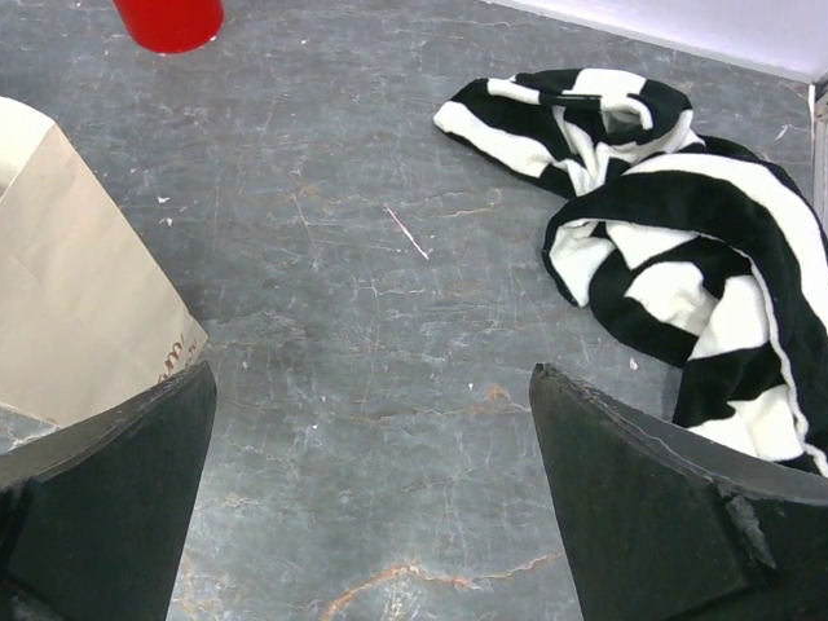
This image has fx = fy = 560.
The approach depth from the fingertips to the bag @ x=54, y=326 is about 8.9 centimeters.
To be in line with the bag, the fingertips should slide 16.0 centimeters to the left.
